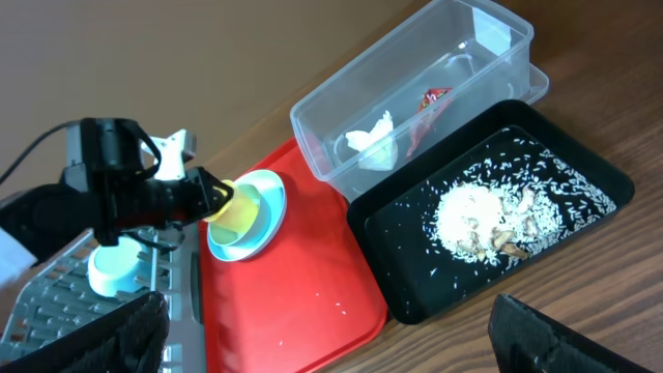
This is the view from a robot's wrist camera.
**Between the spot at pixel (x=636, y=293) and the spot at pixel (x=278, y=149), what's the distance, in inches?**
Straight line: 21.5 in.

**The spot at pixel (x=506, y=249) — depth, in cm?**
Depth: 37.2 cm.

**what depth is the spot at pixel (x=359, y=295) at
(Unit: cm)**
I'd estimate 43.7 cm.

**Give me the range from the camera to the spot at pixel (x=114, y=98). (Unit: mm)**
Maybe 667 mm.

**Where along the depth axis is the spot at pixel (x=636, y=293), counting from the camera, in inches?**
Its depth is about 11.8 in.

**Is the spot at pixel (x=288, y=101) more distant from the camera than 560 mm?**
yes

